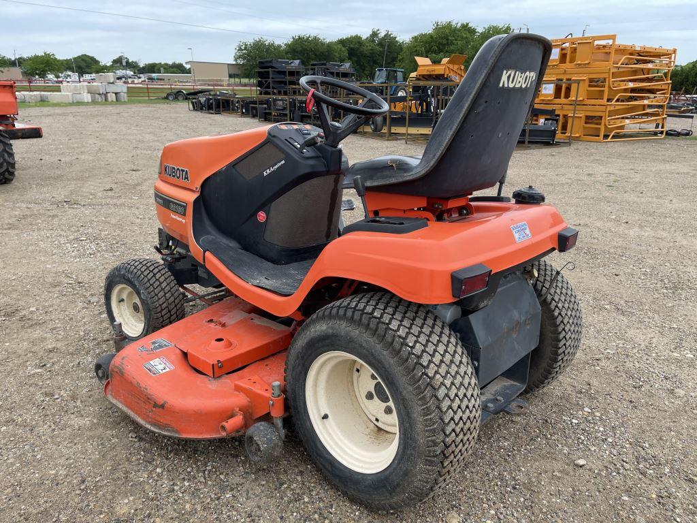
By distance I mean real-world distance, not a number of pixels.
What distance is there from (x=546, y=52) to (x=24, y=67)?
88446 millimetres

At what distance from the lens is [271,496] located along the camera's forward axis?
86.0 inches

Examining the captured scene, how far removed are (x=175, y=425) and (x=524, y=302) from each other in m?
1.61

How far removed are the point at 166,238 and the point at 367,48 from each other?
67884mm

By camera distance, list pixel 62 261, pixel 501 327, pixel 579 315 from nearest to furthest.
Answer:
pixel 501 327 → pixel 579 315 → pixel 62 261

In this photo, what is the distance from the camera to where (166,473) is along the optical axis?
2.31 metres

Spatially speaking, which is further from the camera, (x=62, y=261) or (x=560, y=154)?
(x=560, y=154)

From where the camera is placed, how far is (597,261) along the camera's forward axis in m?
5.09

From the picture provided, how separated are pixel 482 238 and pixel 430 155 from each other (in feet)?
1.21

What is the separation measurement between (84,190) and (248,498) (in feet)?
23.2

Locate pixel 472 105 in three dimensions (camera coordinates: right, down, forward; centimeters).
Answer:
(44, -56, 192)

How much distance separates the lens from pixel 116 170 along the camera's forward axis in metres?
9.55

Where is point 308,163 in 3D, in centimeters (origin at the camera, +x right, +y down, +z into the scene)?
(-20, -48, 261)

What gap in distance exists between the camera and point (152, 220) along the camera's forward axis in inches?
251

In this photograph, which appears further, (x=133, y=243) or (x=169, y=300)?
(x=133, y=243)

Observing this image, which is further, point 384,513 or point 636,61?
point 636,61

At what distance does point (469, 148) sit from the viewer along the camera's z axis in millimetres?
2012

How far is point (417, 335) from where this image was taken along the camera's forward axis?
6.23ft

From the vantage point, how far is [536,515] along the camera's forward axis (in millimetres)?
2119

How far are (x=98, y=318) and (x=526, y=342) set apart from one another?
2937 mm

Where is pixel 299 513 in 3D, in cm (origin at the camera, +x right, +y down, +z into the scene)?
(-19, 99, 211)

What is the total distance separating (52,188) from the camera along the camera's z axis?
8055mm

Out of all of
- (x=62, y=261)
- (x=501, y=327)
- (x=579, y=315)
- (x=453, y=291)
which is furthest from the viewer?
(x=62, y=261)
